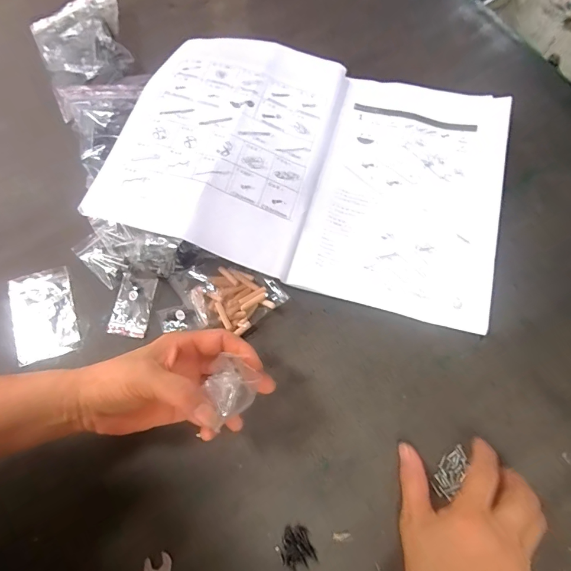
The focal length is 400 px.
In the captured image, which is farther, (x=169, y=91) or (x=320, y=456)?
(x=169, y=91)

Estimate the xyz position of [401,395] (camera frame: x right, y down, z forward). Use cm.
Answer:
(10.9, 10.3, 37.3)

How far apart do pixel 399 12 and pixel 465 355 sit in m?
0.46

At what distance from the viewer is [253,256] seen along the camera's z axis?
38.3cm

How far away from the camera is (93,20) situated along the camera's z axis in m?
0.48

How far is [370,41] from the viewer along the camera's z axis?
0.52 m

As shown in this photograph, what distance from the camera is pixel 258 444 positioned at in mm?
358

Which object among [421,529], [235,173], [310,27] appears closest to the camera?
[421,529]

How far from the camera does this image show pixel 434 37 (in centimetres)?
51.8

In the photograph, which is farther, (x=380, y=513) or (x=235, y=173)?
(x=235, y=173)

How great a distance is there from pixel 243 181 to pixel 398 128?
0.21m

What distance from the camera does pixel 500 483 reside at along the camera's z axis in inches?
12.22

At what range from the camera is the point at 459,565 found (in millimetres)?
280

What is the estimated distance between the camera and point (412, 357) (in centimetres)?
38.2

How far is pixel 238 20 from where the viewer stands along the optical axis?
0.54m

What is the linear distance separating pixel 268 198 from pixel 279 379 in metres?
0.18

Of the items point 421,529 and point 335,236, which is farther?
point 335,236

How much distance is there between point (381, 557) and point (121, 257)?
1.207 feet

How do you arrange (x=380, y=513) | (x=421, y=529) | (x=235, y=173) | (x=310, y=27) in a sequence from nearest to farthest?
(x=421, y=529)
(x=380, y=513)
(x=235, y=173)
(x=310, y=27)

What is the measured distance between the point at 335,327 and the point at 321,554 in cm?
19.3

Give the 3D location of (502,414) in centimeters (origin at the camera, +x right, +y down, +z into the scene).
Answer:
(19.9, 11.9, 36.5)

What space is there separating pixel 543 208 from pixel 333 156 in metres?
0.24

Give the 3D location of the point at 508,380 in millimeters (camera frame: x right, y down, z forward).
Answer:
(210, 90, 375)
